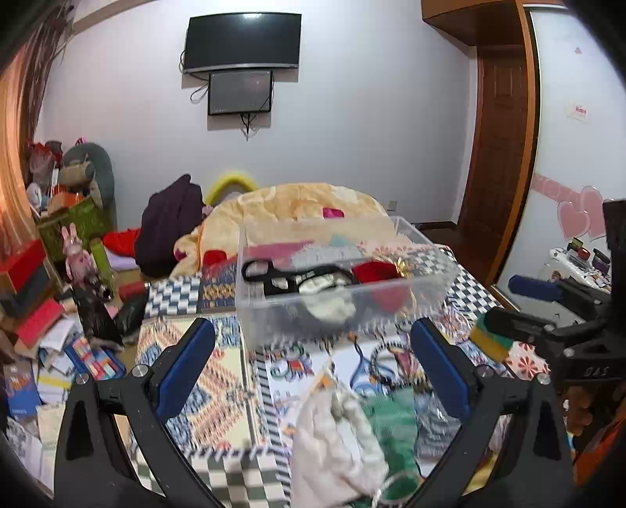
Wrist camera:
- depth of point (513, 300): 1.099 m.
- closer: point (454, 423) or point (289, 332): Point (454, 423).
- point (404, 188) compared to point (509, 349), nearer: Point (509, 349).
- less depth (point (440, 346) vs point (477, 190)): Point (440, 346).
